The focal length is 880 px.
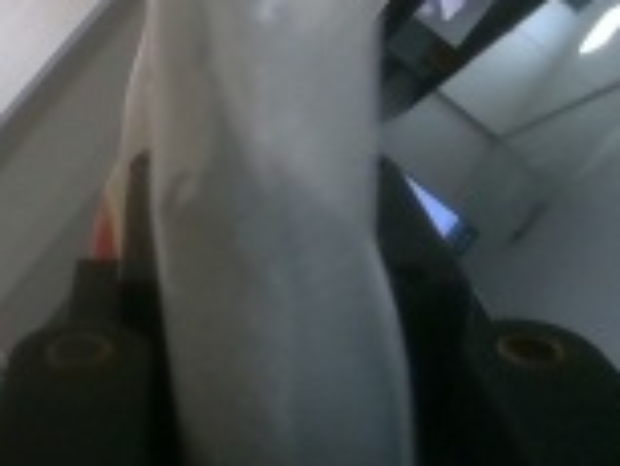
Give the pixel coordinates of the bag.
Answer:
(281, 172)

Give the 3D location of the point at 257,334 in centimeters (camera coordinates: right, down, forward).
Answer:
(-0.4, 0.8, 7.2)

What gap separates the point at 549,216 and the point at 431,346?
450.5 centimetres

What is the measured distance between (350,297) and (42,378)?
0.03 metres

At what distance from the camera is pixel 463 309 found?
0.08 meters

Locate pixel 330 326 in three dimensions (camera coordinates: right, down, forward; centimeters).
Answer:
(0.1, 0.7, 7.2)

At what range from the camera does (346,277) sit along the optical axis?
7.3cm

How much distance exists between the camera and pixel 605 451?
0.07 meters

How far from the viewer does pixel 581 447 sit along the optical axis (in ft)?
0.22

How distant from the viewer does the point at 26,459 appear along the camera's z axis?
6.1 centimetres

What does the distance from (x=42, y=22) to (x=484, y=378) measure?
51.2 cm

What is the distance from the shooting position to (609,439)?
6.7 cm

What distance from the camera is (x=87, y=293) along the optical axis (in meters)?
0.09

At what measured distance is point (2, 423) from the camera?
2.55 inches
